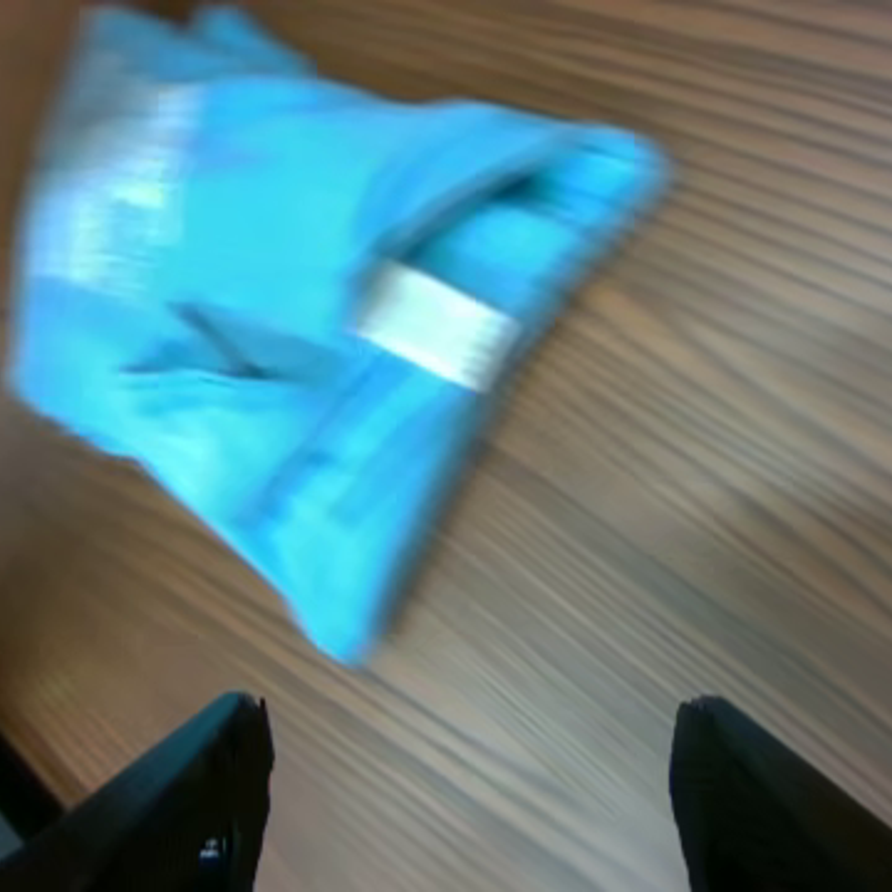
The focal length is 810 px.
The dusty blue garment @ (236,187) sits 241 mm from the gripper's fingertips.
